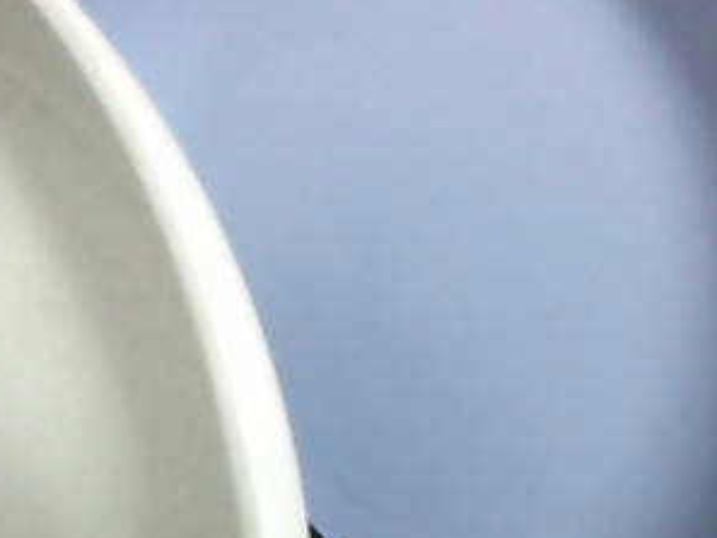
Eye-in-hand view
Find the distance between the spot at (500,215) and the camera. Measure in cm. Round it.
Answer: About 22 cm.
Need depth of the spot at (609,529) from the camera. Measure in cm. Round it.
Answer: About 21 cm.
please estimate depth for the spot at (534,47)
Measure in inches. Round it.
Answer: About 8 in.
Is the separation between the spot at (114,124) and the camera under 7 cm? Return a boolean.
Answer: False
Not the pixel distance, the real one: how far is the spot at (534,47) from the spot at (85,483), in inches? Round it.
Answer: About 5 in.
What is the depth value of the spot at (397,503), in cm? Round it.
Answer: About 24 cm.
